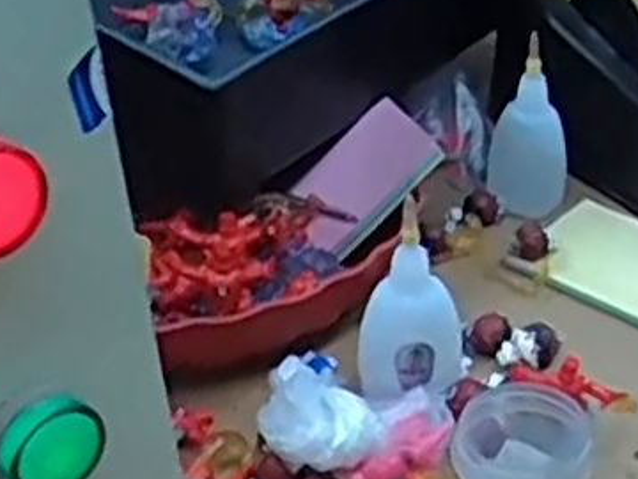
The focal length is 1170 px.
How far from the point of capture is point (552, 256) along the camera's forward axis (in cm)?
59.8

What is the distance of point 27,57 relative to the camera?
11.13 inches

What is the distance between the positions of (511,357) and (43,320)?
0.912 ft

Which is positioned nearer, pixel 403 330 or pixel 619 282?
pixel 403 330

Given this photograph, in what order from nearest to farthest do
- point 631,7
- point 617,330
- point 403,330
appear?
point 403,330
point 617,330
point 631,7

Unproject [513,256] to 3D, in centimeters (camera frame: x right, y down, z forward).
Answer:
(10.2, 0.9, 60.6)

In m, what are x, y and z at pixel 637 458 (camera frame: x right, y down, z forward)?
(0.135, 0.094, 0.484)

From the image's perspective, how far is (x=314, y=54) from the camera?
2.206ft

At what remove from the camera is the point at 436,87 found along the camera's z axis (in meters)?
0.69

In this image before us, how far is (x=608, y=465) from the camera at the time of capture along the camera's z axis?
1.566ft

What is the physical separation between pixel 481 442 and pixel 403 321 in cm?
6.2

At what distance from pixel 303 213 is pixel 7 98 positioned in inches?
13.34

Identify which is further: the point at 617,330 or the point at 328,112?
the point at 328,112

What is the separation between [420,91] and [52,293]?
41.2 cm

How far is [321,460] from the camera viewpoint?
0.46 meters

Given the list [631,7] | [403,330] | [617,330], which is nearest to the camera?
[403,330]

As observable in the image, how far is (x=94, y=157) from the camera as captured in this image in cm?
30.1

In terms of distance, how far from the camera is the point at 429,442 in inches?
18.82

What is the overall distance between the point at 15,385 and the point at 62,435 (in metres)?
0.02

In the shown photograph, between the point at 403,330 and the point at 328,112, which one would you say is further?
the point at 328,112

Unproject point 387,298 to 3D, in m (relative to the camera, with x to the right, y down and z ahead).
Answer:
(0.029, 0.025, 0.498)

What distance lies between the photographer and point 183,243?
1.891 ft
